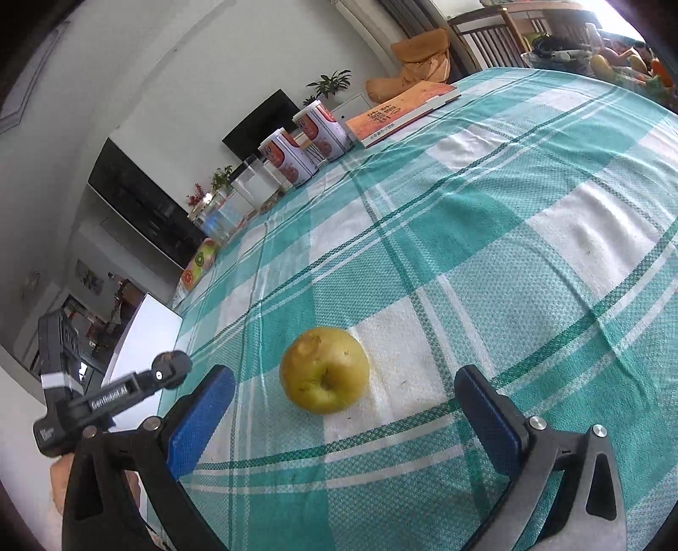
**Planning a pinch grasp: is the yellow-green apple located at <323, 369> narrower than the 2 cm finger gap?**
Nope.

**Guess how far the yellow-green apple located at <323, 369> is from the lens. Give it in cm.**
12.0 cm.

